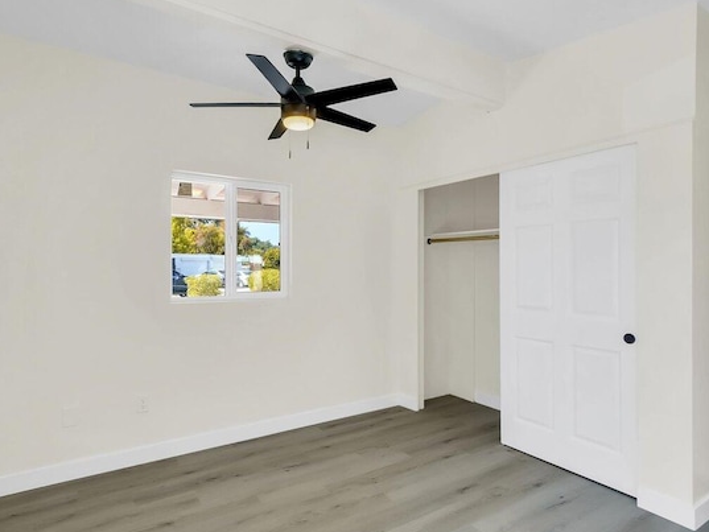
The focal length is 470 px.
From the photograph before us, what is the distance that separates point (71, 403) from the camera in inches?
119

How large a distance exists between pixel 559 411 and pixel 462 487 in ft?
2.87

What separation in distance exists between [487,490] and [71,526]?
2391mm

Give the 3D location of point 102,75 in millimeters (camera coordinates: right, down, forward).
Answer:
(-1711, -1288, 3126)

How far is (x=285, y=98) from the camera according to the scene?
2.51m

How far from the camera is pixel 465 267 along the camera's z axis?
16.0 ft

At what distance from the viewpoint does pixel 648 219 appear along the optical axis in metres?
2.71

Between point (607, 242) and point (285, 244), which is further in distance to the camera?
point (285, 244)

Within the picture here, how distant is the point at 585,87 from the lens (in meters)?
3.01

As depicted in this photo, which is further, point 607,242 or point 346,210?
point 346,210

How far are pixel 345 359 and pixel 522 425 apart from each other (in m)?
1.60

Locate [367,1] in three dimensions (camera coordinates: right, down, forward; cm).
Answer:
(7, -148, 263)

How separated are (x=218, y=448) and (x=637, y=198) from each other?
10.9 feet

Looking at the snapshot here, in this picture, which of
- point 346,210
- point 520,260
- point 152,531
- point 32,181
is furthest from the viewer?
point 346,210

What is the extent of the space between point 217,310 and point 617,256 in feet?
9.18

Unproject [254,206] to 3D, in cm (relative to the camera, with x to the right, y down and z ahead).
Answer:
(-84, -50, 390)

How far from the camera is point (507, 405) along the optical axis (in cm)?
360

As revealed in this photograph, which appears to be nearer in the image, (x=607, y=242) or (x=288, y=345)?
(x=607, y=242)

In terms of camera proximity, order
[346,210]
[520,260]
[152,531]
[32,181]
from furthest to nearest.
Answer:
[346,210], [520,260], [32,181], [152,531]

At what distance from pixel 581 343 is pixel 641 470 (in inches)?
30.8

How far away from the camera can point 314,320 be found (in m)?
4.13

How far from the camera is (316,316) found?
163 inches

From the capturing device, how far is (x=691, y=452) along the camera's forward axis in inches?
100
